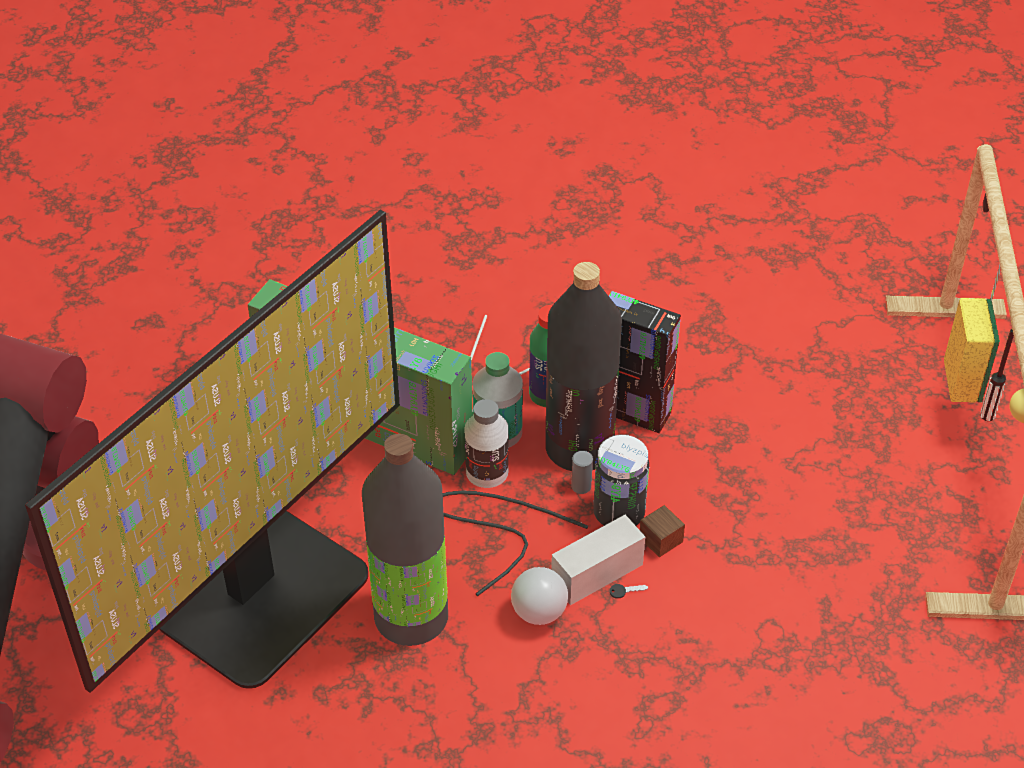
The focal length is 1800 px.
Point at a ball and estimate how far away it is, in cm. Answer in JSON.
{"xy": [539, 595], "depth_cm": 207.3}
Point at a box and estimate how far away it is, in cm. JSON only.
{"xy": [646, 362], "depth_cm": 223.3}
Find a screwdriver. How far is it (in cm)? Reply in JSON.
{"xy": [996, 386], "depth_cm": 213.4}
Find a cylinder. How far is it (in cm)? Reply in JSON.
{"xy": [582, 472], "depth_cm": 221.7}
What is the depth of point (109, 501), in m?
1.785
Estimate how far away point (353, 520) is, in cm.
222.3
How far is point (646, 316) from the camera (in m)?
2.201
